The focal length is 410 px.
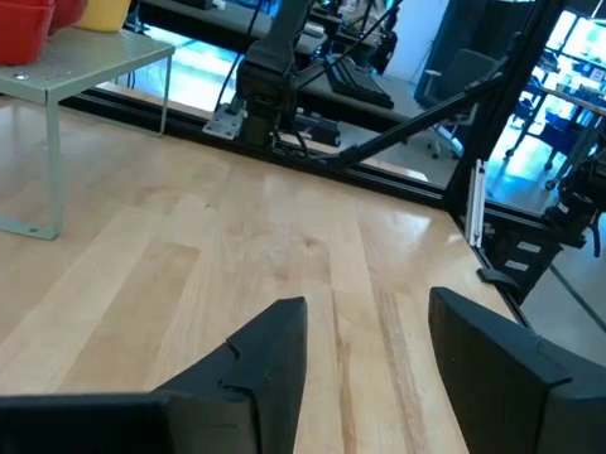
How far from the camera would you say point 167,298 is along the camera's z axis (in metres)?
0.350

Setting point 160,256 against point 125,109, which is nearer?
point 160,256

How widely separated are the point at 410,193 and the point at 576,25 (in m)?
4.308

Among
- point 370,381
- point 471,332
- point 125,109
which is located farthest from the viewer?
point 125,109

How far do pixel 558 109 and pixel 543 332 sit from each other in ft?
8.693

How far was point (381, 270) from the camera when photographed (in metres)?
0.481

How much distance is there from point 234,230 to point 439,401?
27.5cm

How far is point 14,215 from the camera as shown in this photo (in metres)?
0.388

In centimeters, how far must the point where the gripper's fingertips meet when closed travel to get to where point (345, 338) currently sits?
26.8

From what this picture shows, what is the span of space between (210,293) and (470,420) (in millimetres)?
311

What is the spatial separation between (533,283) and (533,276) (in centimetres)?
1.5

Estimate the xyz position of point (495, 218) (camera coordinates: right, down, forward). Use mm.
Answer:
(346, -15, 714)

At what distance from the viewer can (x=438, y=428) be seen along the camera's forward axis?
305 millimetres

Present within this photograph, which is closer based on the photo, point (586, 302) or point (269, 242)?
point (269, 242)

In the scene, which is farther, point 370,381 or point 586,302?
point 586,302

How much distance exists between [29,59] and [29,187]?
0.149 meters

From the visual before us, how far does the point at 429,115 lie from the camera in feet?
2.085

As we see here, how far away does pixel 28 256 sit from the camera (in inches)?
13.69

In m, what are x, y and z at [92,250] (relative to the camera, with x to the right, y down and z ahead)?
(-0.187, 0.021, 0.375)

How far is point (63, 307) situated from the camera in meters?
0.313

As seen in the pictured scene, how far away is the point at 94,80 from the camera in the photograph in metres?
0.375

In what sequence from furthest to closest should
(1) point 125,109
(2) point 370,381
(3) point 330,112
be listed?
(3) point 330,112 > (1) point 125,109 > (2) point 370,381

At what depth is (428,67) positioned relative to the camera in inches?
135.71

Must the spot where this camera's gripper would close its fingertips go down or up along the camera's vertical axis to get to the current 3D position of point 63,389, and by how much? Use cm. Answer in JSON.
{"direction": "down", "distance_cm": 8.0}

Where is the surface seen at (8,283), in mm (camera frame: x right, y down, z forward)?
(-222, 43, 319)

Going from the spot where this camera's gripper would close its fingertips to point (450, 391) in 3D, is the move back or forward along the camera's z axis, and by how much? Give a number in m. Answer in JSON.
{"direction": "back", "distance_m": 0.018}

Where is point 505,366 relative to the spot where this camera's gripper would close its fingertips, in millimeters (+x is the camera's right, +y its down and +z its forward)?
(17, 3, -42)
